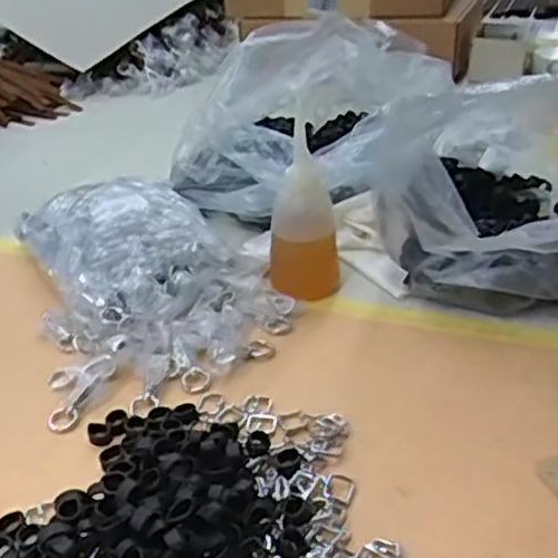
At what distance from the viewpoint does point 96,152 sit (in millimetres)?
1186

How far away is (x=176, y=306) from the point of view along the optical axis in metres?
0.635

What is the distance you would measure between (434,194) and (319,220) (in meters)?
0.149

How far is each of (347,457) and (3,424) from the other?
10.44 inches

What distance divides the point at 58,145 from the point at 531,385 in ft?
2.804

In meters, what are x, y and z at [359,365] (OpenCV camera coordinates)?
(0.066, 0.071, 0.596)

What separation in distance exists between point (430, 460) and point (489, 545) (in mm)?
78

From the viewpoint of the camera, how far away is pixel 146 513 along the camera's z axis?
43.2cm

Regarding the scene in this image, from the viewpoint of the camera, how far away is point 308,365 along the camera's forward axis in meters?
0.602

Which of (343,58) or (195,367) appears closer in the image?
(195,367)

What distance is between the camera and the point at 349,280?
2.318ft

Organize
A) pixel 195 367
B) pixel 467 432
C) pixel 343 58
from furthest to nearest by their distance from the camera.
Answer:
pixel 343 58
pixel 195 367
pixel 467 432

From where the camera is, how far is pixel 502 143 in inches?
32.56

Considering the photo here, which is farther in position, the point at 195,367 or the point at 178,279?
the point at 178,279

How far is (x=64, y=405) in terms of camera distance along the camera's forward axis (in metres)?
0.559

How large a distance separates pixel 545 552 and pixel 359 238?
1.278ft

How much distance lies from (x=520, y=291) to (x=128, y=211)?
1.143ft

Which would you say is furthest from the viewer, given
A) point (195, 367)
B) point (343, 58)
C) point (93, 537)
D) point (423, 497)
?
point (343, 58)

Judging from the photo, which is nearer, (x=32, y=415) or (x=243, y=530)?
(x=243, y=530)

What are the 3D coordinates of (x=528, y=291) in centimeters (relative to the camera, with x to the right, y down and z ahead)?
(20.8, 1.1, 60.9)

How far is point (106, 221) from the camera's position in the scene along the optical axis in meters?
0.663

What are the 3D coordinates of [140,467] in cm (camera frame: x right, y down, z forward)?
(-9.3, 12.6, 48.3)

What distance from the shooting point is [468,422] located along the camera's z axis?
20.99 inches
